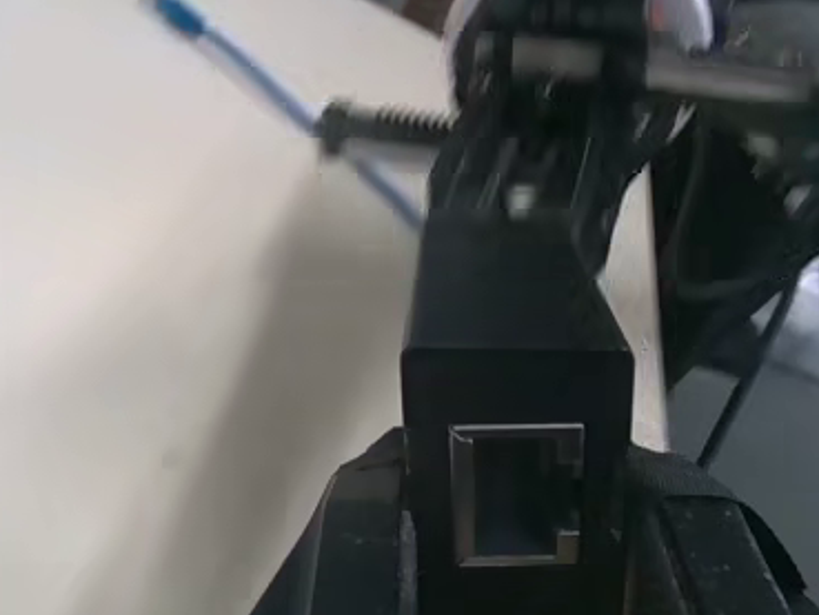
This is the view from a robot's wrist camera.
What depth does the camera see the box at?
About 7.8cm
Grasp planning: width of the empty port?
About 1.1cm
